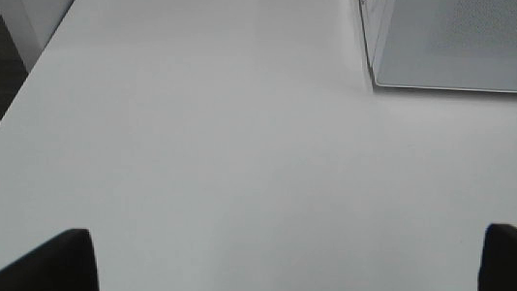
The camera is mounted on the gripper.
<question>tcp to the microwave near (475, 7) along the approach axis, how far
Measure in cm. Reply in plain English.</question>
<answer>Measured along the approach axis, the fingertips are short of the microwave near (475, 7) by 37 cm.</answer>
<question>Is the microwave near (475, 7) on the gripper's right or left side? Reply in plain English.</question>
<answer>The microwave near (475, 7) is positioned to the gripper's right.</answer>
